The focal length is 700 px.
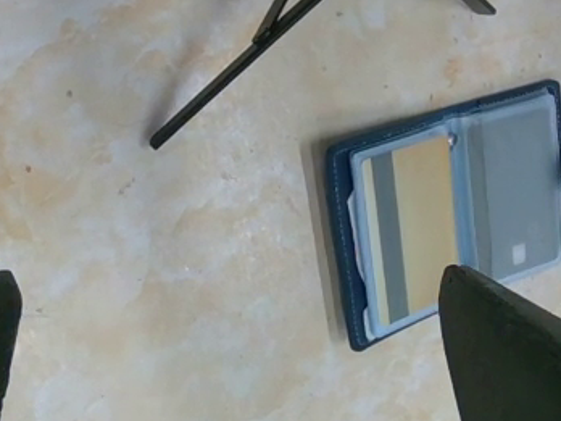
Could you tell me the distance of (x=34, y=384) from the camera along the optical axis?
11.25 inches

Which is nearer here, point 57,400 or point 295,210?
point 57,400

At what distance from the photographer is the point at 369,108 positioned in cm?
34.0

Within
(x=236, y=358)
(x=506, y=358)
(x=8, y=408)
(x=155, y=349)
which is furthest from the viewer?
(x=236, y=358)

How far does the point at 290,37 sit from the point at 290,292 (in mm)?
119

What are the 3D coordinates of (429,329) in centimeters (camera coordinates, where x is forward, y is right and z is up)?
(38.3, 8.0, -6.4)

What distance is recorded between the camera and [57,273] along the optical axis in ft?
0.925

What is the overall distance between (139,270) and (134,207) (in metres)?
0.028

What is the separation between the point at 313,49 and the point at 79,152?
0.116 meters

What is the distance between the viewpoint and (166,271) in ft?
1.000

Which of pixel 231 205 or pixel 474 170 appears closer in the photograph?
pixel 231 205

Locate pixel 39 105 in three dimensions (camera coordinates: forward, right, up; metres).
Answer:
(0.267, -0.095, 0.041)

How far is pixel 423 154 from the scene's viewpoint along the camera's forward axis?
0.343 meters

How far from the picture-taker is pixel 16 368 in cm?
28.1

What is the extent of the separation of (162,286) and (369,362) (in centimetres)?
12.5

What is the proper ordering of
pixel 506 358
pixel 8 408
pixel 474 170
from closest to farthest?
1. pixel 506 358
2. pixel 8 408
3. pixel 474 170

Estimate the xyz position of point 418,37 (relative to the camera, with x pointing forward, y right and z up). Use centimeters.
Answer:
(34.5, 6.7, 8.5)

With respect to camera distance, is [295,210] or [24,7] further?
[295,210]

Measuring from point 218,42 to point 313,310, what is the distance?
0.137 m

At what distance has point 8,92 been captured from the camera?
261mm

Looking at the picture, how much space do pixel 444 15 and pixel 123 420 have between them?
0.810 ft

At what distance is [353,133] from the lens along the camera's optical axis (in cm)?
33.7

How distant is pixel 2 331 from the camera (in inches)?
5.23
